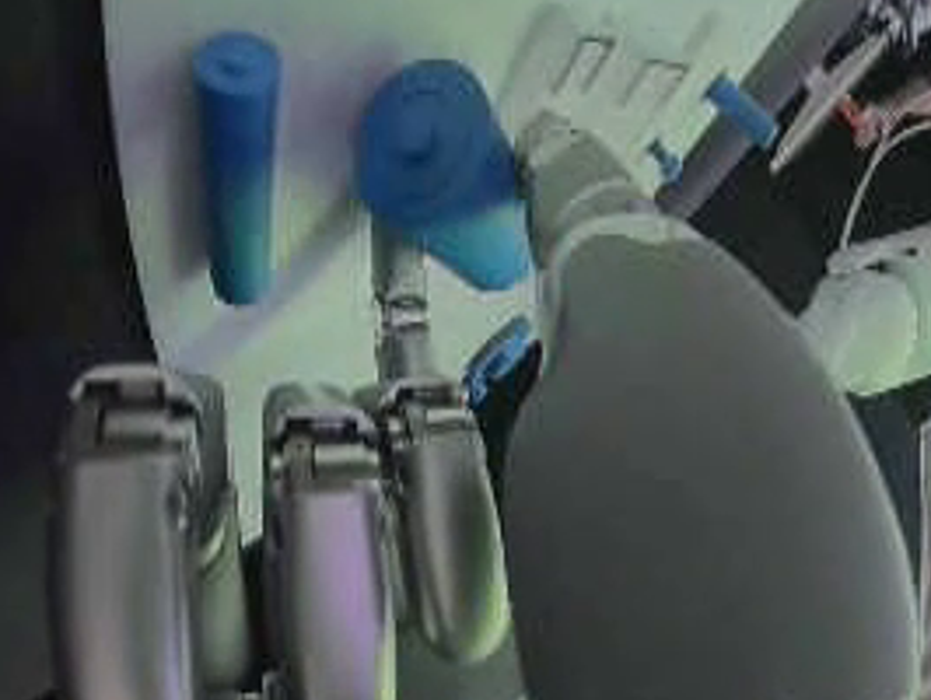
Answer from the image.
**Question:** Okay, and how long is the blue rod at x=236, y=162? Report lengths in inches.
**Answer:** 1.9 inches

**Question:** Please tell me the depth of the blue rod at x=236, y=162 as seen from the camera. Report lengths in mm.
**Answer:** 71 millimeters

